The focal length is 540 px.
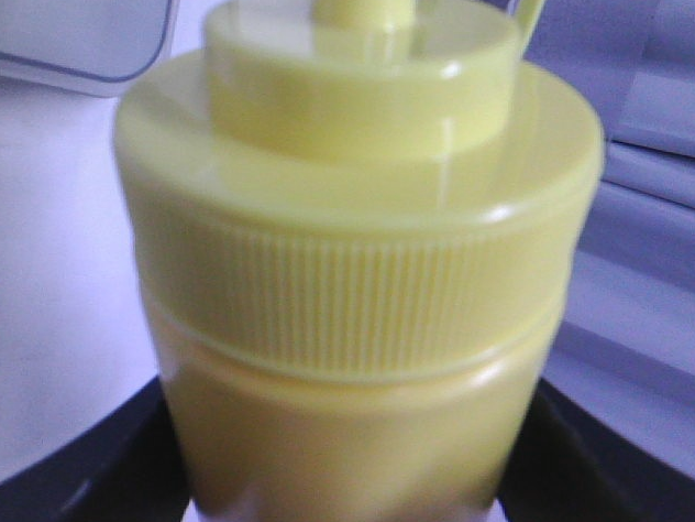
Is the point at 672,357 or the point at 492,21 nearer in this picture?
the point at 492,21

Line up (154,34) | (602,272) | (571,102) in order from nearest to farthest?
(571,102) → (154,34) → (602,272)

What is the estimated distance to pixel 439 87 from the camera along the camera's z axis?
0.200ft

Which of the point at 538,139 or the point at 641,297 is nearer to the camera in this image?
the point at 538,139

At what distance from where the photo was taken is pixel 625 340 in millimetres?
837

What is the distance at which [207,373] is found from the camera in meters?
0.07

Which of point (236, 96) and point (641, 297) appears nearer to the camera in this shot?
point (236, 96)

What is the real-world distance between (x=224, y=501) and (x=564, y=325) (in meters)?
0.90

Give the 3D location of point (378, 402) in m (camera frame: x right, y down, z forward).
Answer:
(0.004, 0.016, 0.062)

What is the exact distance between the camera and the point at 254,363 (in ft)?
0.20

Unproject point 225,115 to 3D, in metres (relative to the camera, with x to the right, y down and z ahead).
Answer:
(-0.015, -0.018, 0.065)

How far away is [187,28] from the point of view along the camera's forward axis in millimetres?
231

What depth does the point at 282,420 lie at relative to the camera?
64 mm

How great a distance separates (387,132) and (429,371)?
0.03 meters

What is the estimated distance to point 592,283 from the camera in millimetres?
875

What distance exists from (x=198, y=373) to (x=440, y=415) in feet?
0.10

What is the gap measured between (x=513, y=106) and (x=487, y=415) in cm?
4.3

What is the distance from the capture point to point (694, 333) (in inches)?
31.82

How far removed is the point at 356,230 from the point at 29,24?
14.1cm

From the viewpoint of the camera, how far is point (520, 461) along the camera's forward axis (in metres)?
0.09

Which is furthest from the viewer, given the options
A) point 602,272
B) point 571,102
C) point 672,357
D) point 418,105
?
point 602,272

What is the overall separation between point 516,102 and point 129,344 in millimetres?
234

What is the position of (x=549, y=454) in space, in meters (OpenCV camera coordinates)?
(0.030, 0.029, 0.082)
